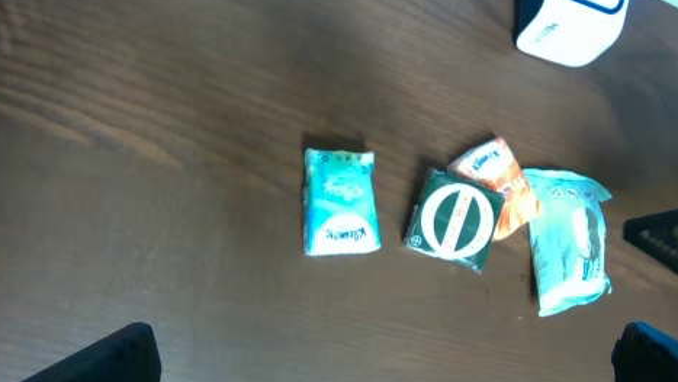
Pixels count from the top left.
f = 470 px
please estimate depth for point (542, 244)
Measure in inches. Roughly 14.7in from the viewpoint.
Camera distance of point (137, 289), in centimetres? The depth is 32.1cm.
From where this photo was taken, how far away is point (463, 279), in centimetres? That's 38.2cm.
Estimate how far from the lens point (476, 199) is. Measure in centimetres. The camera is 35.2cm from point (476, 199).
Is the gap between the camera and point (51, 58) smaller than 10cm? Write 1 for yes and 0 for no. 0
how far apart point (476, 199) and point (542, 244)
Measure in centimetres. Roughly 7.5cm.
